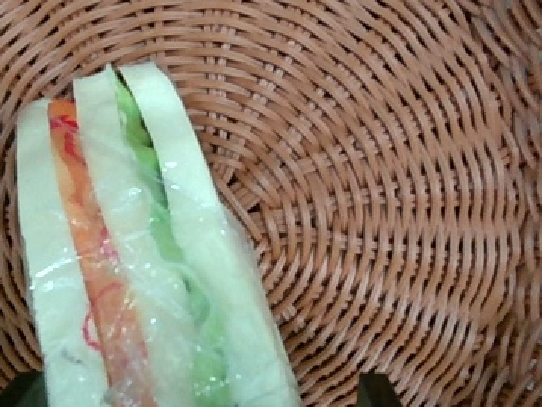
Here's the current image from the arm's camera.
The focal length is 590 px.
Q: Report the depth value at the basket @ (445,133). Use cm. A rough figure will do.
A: 19
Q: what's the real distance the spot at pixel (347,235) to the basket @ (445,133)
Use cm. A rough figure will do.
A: 5
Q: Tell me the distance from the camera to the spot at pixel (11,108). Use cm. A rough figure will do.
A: 19
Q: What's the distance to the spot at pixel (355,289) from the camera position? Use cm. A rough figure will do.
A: 20
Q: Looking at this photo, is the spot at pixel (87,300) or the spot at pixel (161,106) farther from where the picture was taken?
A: spot at pixel (161,106)
